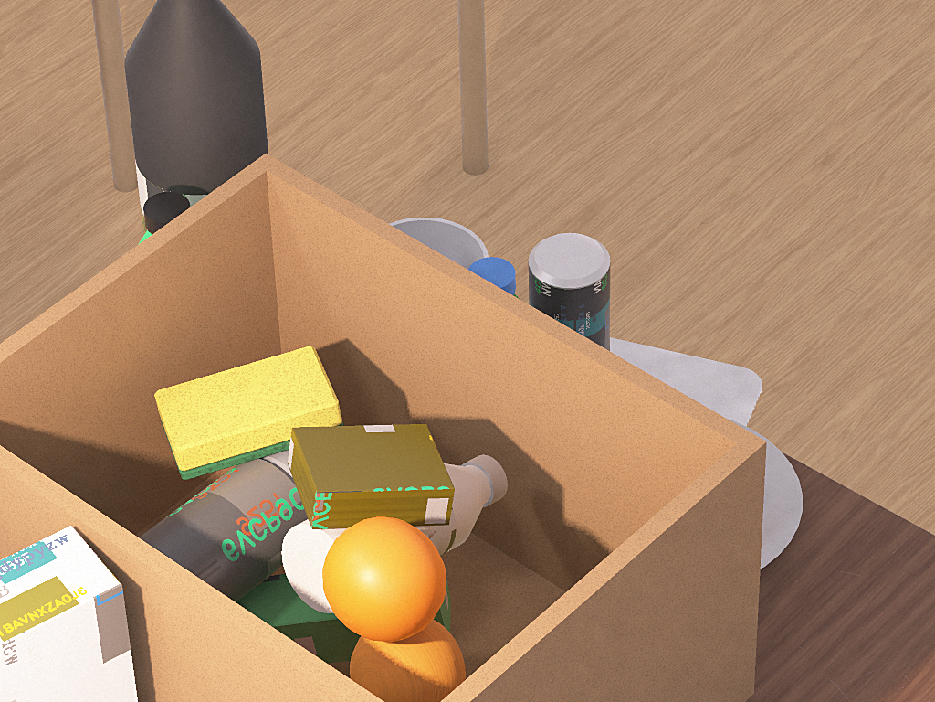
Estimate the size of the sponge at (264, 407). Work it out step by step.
Real span ≈ 10.5 cm
Edges: (166, 436), (332, 388)
Span in the image = sqrt((332 - 166)^2 + (436 - 388)^2) = 173 px
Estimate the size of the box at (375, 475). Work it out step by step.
Real span ≈ 9.2 cm
Edges: (293, 478), (448, 473)
Span in the image = sqrt((448 - 293)^2 + (478 - 473)^2) = 155 px
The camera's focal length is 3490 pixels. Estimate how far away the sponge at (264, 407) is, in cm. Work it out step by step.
Distance = focal length * real span / span in the image = 3490 * 10.5 / 173 = 211.8 cm
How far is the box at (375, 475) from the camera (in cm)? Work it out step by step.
Distance = focal length * real span / span in the image = 3490 * 9.2 / 155 = 207.1 cm
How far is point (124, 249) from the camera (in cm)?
372.3
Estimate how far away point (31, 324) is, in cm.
209.8
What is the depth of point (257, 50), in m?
2.258
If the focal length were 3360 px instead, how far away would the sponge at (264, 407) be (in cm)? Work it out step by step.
Distance = focal length * real span / span in the image = 3360 * 10.5 / 173 = 203.9 cm
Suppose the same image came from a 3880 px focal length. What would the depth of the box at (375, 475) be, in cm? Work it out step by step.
Distance = focal length * real span / span in the image = 3880 * 9.2 / 155 = 230.3 cm
